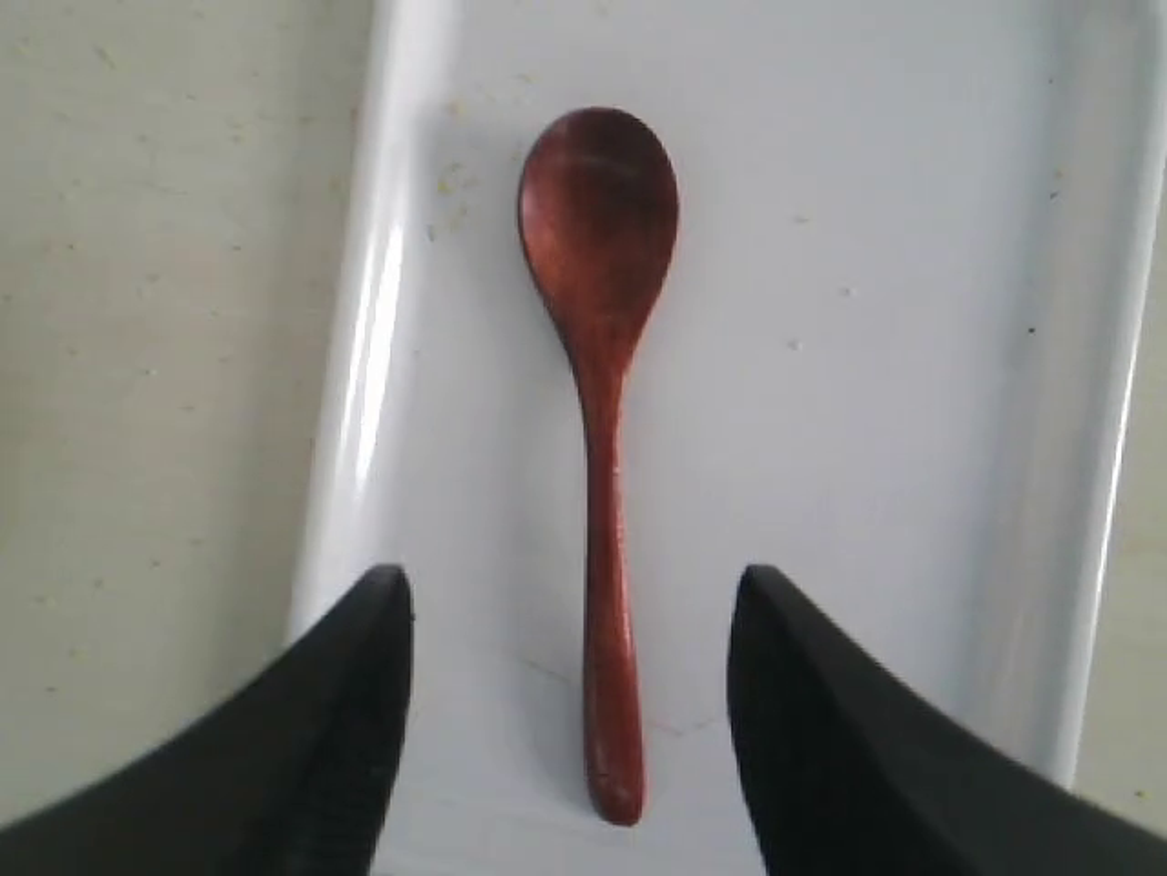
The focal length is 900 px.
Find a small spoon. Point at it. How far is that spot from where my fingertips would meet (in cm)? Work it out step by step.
Where the fingertips would meet: at (576, 636), depth ≈ 12.0 cm
Small spoon: at (606, 457), depth ≈ 23.8 cm
Ahead = object depth − fingertip depth = 23.8 − 12.0 = 11.8 cm
Right of the fingertips ≈ 0.7 cm
Down from the fingertips ≈ -1.6 cm
Total distance = √(ahead² + right² + down²) = √(11.8² + 0.7² + (-1.6)²) = 11.9 cm
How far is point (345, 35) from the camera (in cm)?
25.4
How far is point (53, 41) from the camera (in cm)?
26.2
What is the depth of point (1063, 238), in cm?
23.2
